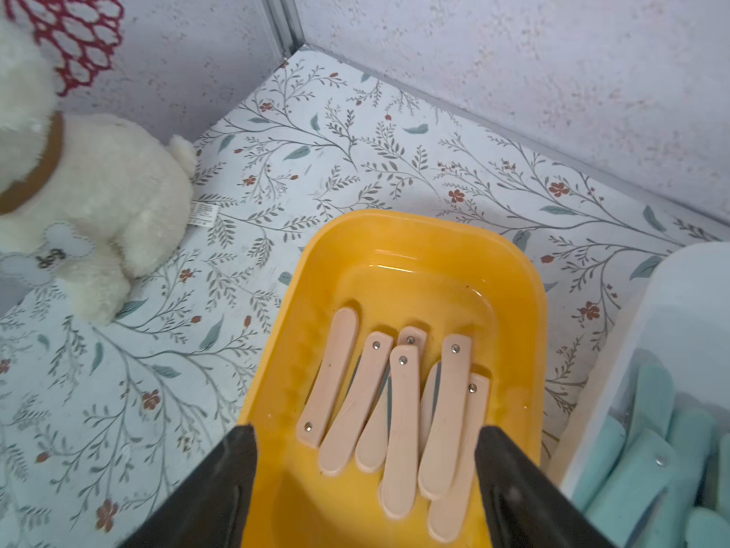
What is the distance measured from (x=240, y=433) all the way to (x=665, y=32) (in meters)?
0.35

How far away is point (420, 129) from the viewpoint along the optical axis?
0.35 m

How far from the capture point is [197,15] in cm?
37.5

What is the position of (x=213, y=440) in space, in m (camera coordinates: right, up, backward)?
(-0.120, -0.122, -0.257)

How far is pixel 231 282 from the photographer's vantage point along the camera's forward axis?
30.8 cm

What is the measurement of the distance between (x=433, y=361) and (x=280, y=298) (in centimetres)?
14.5

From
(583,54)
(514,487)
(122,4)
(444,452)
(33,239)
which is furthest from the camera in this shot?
(122,4)

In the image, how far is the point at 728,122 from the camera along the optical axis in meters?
0.24

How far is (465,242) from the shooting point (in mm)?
230

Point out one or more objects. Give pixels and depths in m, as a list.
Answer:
- yellow storage box (407, 221): 0.234 m
- white box (729, 291): 0.213 m

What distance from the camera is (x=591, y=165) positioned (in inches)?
12.87

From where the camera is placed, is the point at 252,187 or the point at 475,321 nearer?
the point at 475,321

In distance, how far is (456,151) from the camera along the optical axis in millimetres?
332

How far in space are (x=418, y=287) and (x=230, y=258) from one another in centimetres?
18.7

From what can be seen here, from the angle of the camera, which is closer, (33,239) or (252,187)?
(33,239)

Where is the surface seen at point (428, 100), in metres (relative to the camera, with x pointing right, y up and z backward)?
(0.074, 0.187, -0.363)

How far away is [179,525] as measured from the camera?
6.1 centimetres

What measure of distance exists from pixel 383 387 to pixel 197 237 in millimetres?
239
